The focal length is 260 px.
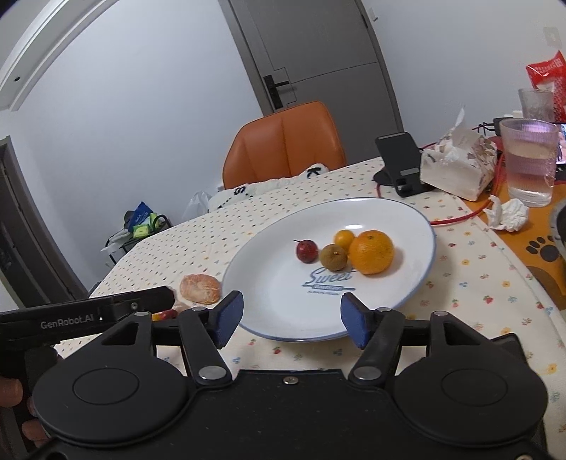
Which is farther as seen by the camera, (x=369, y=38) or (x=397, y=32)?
(x=369, y=38)

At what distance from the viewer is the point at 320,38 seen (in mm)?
1340

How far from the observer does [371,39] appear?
1.32m

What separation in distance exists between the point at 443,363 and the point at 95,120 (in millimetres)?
2389

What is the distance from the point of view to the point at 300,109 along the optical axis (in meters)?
0.81

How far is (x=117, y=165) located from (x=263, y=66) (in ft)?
4.42

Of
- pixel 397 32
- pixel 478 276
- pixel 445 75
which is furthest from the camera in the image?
pixel 397 32

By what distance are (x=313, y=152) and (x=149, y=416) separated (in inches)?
32.07

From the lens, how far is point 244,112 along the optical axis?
1.60 meters

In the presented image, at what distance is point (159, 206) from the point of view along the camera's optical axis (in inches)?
75.06

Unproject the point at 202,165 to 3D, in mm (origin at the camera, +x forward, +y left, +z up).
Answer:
(1765, 632, 483)

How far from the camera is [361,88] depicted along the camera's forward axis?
1495 millimetres

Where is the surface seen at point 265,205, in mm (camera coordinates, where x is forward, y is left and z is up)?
(519, 52, 57)

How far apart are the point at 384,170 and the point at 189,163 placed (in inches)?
64.77

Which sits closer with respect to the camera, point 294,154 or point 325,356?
point 325,356

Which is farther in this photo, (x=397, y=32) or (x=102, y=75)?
(x=102, y=75)

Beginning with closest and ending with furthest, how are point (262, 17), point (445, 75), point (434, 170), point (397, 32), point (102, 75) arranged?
1. point (434, 170)
2. point (445, 75)
3. point (397, 32)
4. point (262, 17)
5. point (102, 75)

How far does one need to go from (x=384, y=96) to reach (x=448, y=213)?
1.58m

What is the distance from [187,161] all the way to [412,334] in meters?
1.92

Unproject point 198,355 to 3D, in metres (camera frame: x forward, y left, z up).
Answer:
(0.063, 0.025, -0.033)

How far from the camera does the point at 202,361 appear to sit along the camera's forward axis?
60mm

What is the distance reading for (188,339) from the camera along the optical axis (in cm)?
7.0

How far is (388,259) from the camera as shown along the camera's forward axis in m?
0.22
